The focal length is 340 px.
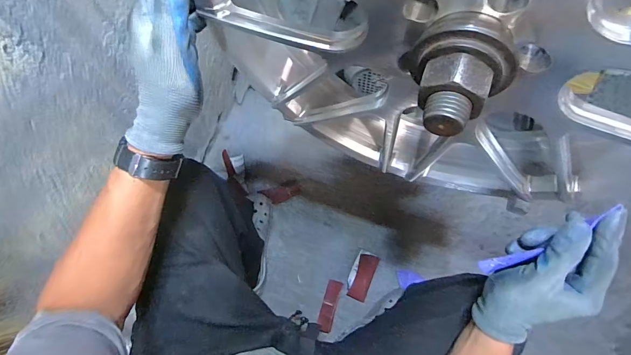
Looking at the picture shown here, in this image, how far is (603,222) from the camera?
0.318 metres

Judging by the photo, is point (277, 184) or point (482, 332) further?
point (277, 184)

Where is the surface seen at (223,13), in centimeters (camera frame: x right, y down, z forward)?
(-9.8, -17.4, 35.6)

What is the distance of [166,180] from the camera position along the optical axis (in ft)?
1.165

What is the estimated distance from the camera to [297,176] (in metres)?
0.971

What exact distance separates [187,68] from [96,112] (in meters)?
0.386

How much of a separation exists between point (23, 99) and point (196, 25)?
28.7 cm

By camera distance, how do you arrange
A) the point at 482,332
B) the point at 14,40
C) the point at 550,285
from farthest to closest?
1. the point at 14,40
2. the point at 482,332
3. the point at 550,285

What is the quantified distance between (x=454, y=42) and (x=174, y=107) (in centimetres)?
24.7

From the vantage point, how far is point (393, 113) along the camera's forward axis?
42.7 cm

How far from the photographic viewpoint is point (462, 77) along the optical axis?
0.880 feet

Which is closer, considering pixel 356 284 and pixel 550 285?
pixel 550 285

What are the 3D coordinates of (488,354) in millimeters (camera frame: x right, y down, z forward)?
(193, 198, 376)

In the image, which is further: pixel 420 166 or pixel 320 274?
pixel 320 274

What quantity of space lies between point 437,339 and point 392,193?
57.8cm

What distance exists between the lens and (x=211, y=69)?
2.893 feet

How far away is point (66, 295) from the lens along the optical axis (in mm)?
324

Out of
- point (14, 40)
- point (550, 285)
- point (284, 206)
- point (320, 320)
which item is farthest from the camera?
point (284, 206)

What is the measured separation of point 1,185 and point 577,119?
70.5 centimetres

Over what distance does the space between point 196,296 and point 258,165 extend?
54.6 cm

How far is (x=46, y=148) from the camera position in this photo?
20.13 inches

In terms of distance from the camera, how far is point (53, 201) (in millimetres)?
548

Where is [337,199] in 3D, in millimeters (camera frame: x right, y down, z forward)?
(66, 66, 1010)
